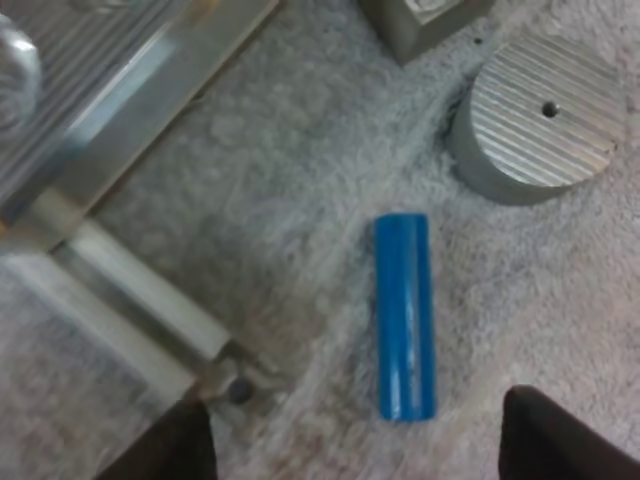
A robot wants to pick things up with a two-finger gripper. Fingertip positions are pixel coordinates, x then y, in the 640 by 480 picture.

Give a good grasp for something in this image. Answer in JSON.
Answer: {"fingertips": [[340, 316], [461, 315]]}

